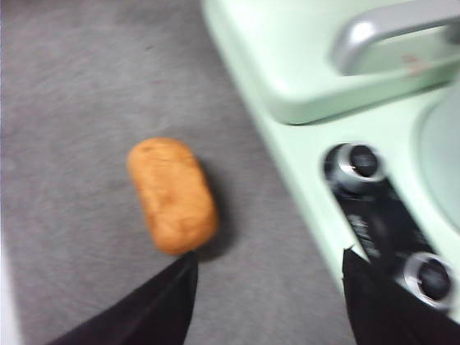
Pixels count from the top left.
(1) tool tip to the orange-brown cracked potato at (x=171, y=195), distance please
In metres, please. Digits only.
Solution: 0.152
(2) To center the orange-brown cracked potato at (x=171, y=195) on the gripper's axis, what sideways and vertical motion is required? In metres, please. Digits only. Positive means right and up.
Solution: [-0.069, -0.035]
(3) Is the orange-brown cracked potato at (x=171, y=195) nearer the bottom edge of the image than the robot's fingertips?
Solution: no
